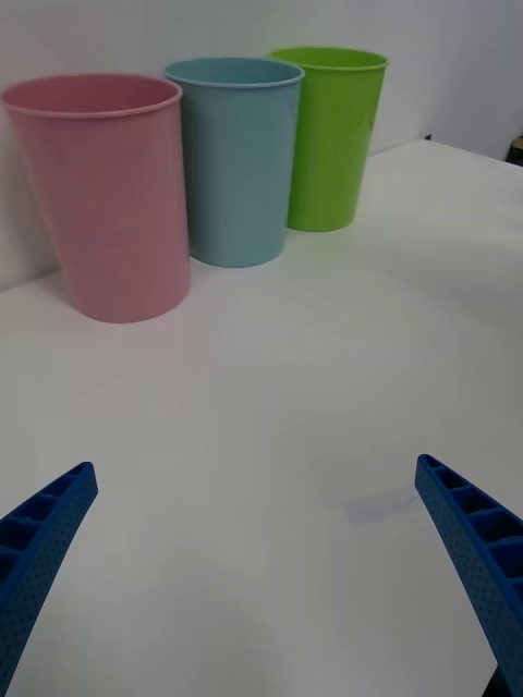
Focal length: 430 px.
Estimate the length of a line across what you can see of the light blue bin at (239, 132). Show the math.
Real span ≈ 26.6 cm
Edges: (234, 58), (234, 266)
Apparent span = 266 - 58 = 208 px
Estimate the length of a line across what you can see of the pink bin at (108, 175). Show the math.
Real span ≈ 26.3 cm
Edges: (90, 74), (101, 320)
Apparent span = √((101 - 90)² + (320 - 74)²) = 246 px
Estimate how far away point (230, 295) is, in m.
0.544
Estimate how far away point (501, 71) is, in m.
1.105
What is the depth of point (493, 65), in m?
1.061
